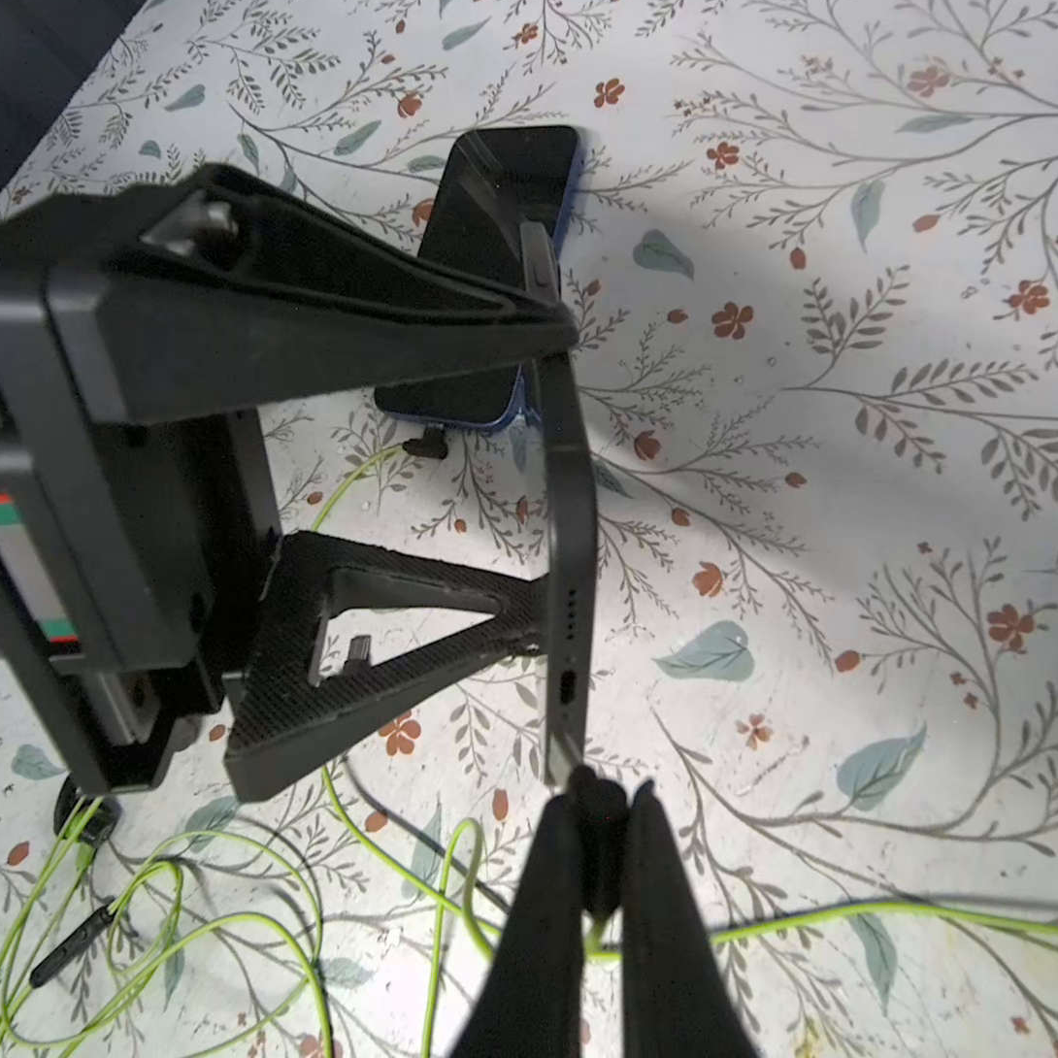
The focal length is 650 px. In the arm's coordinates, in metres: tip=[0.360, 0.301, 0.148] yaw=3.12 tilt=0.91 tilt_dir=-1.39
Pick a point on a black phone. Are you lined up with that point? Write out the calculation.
Black phone: pixel (508, 181)
Where the gripper would land if it went straight down: (615, 837)
Error right in the picture ≈ -0.080 m
Error up in the picture ≈ 0.248 m
Picture right, in the arm's axes = (cos(yaw), sin(yaw)) = (cos(3.12), sin(3.12)) = (-1.000, 0.022)
Picture up, in the arm's axes = (-sin(yaw), cos(yaw)) = (-0.022, -1.000)
Move = error right × picture right + error up × picture up = -0.080 × (-1.000, 0.022) + 0.248 × (-0.022, -1.000) = (0.075, -0.250) m
Goal = tip + move = (0.360, 0.301) + (0.075, -0.250) = (0.435, 0.051) m
Length of the move = √(0.075² + (-0.250)²) = 0.261 m
Lined up (within 0.02 m)? 0.261 ≥ 0.02, so no
